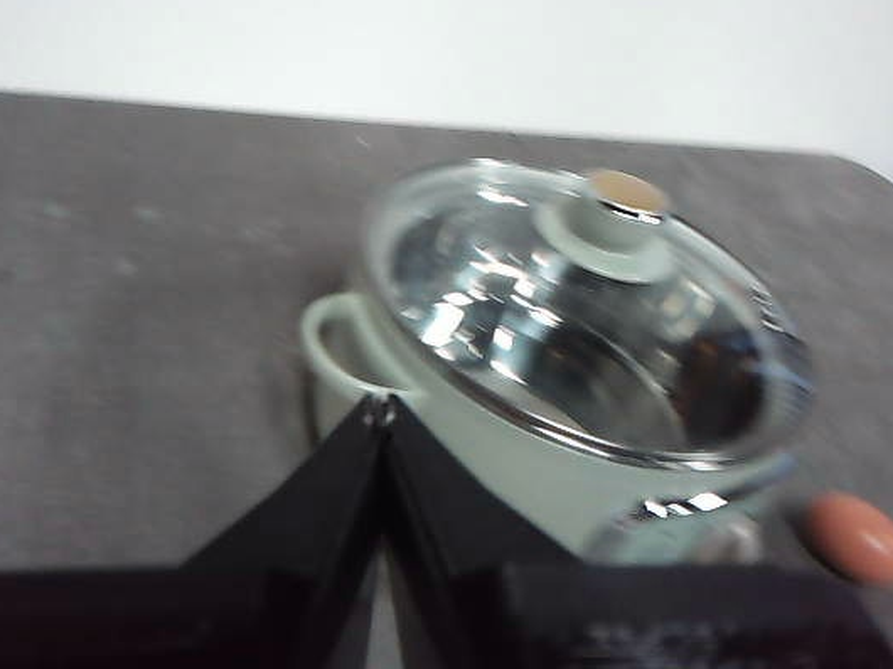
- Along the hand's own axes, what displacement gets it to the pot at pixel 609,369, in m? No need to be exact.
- 0.15 meters right, 0.16 meters down, 0.32 meters forward
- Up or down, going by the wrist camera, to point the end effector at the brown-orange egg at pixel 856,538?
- down
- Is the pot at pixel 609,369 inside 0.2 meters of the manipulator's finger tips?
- nope
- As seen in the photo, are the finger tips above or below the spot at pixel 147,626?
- above
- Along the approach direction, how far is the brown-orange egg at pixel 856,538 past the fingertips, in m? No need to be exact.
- 0.25 meters
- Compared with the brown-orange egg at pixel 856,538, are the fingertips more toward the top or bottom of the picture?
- top
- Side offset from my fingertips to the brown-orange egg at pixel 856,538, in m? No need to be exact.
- 0.28 meters right
